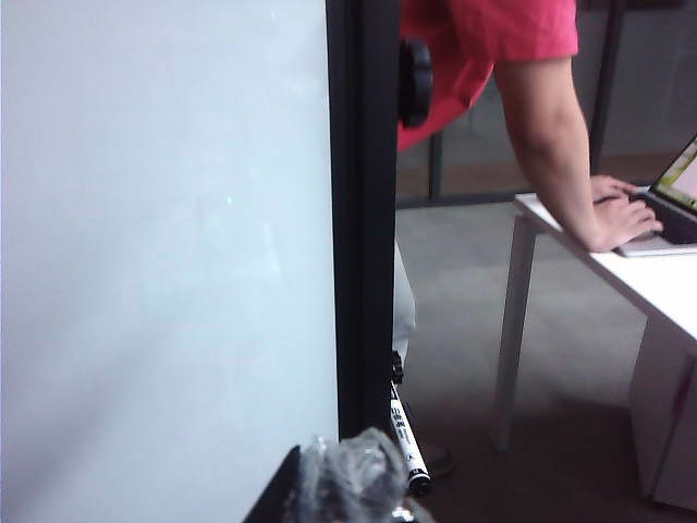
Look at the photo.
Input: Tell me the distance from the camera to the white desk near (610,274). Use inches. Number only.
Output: 31.9
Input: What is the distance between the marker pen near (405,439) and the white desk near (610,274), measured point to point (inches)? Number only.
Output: 23.6
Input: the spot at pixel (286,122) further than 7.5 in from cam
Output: yes
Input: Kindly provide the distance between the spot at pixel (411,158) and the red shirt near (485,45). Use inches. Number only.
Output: 94.8
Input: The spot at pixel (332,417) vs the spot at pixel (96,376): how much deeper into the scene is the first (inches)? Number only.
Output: 2.4
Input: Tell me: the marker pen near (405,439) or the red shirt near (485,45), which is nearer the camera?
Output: marker pen
